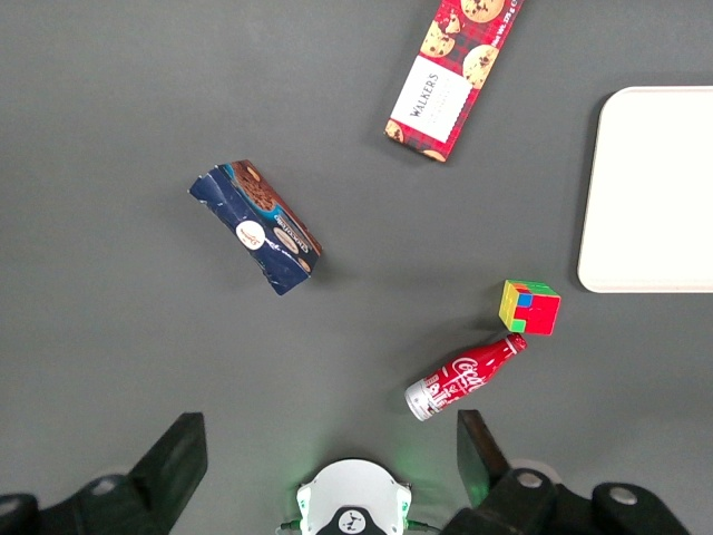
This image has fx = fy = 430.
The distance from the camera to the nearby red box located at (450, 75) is 0.452 m.
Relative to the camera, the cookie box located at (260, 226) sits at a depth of 0.418 m.
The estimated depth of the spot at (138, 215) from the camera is 0.534 m.
